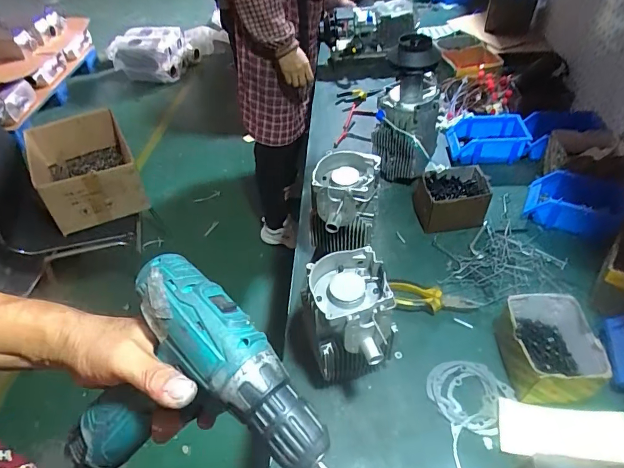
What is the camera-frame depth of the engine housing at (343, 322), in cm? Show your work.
Edges: (349, 250), (349, 380)
True size across the line of sight ≈ 20.5 cm
Size in the image = 380 - 250 = 130 px
Focal length ≈ 420 px
Distance from the camera = focal length · true size / size in the image = 420 · 20.5 / 130 = 66.2 cm
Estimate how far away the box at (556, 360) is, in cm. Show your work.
Edges: (497, 348), (604, 348)
True size across the line of sight ≈ 17.3 cm
Size in the image = 604 - 497 = 107 px
Distance from the camera = focal length · true size / size in the image = 420 · 17.3 / 107 = 67.9 cm
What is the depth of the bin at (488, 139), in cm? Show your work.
Edges: (446, 142), (532, 138)
True size across the line of sight ≈ 22.4 cm
Size in the image = √((532 - 446)² + (142 - 138)²) = 86 px
Distance from the camera = focal length · true size / size in the image = 420 · 22.4 / 86 = 109.4 cm
